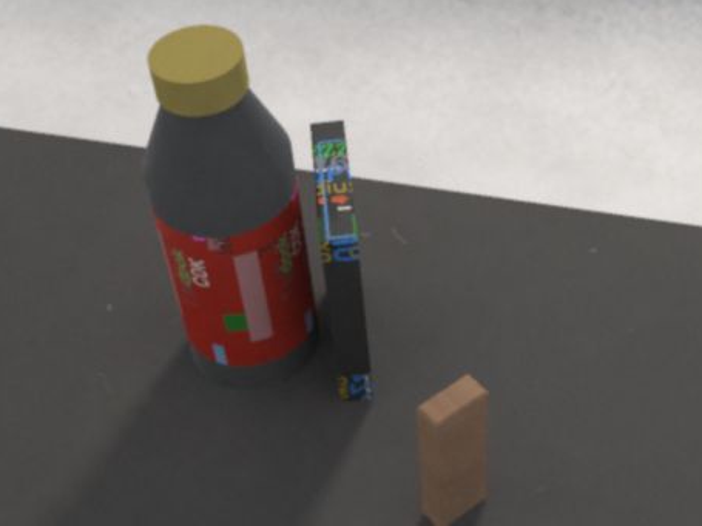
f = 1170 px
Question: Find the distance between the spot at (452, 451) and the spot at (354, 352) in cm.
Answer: 6.3 centimeters

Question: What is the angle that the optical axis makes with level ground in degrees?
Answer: 46 deg

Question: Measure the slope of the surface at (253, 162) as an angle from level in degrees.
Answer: 66 deg

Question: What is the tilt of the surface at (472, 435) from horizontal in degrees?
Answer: 90 deg

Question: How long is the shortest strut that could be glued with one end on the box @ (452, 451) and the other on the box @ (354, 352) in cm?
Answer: 4.9 centimeters

